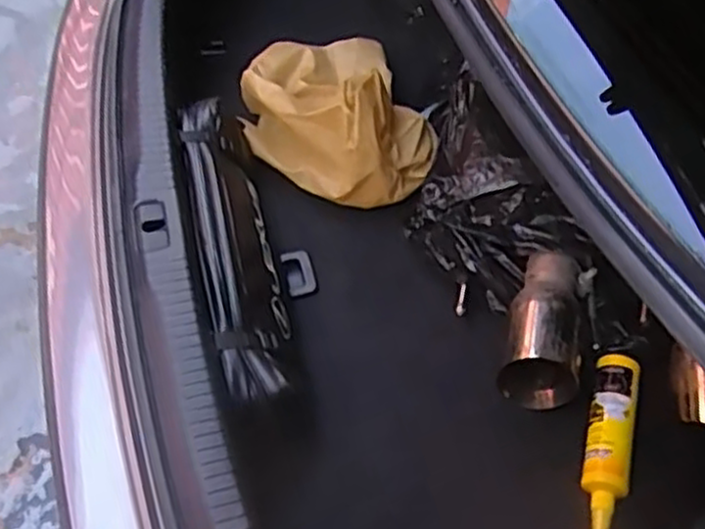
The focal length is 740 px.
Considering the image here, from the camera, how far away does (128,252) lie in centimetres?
85.6

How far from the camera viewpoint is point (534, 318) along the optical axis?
3.014 feet

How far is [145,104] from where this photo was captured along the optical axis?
0.98 m

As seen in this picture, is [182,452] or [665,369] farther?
[665,369]

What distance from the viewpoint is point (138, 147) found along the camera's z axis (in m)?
0.94

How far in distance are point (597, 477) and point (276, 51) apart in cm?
76.2

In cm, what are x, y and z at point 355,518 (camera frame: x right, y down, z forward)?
(0.5, 27.9, 84.3)

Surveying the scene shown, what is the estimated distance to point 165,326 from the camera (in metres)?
0.80

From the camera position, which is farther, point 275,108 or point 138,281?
point 275,108

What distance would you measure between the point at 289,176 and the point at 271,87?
0.442ft

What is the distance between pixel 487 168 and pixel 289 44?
400 mm

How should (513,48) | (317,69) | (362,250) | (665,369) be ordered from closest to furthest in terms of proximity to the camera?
(513,48), (665,369), (362,250), (317,69)

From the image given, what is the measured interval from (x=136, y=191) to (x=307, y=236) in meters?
0.26

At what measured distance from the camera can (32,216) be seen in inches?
65.46

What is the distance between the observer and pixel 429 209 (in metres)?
1.01

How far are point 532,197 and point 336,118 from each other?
287 mm

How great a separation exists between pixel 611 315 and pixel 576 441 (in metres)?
0.20

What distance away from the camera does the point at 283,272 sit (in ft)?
3.41

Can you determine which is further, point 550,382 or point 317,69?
point 317,69

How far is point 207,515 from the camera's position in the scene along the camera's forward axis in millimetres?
712

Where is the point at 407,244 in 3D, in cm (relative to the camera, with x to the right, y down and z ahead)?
(7.8, -2.8, 103.4)

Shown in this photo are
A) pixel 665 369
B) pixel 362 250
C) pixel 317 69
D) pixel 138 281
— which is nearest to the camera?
pixel 138 281

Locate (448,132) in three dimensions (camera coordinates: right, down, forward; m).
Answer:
(0.141, -0.192, 1.064)
